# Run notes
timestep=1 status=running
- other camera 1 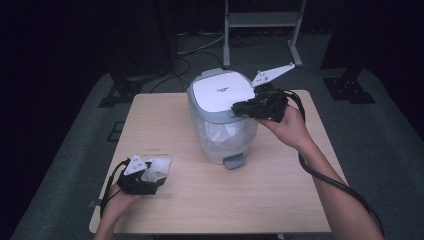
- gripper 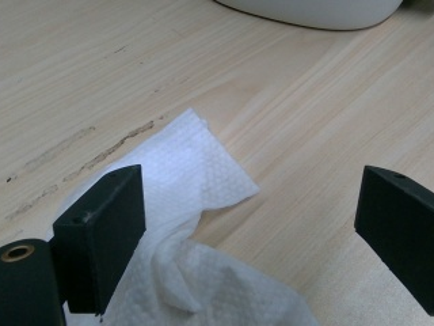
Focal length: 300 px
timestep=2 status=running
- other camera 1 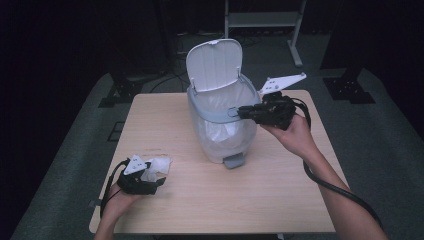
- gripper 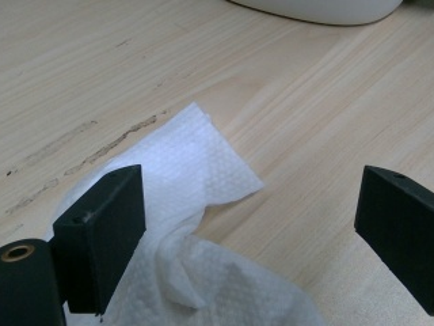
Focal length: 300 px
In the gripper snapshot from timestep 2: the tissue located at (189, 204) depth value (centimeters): 14.0
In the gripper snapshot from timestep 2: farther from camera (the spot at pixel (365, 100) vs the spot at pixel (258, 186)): spot at pixel (365, 100)
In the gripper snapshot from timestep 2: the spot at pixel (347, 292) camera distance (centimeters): 12.5
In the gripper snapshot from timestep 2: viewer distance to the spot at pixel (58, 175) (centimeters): 16.5
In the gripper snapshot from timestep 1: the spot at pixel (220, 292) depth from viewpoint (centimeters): 12.4
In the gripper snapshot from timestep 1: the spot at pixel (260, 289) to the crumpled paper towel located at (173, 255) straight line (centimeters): 4.0
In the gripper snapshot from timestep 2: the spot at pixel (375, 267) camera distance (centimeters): 13.0
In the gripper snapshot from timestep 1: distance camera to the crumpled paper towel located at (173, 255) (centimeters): 13.0
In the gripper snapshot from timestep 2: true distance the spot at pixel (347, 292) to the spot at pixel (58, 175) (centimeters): 15.8
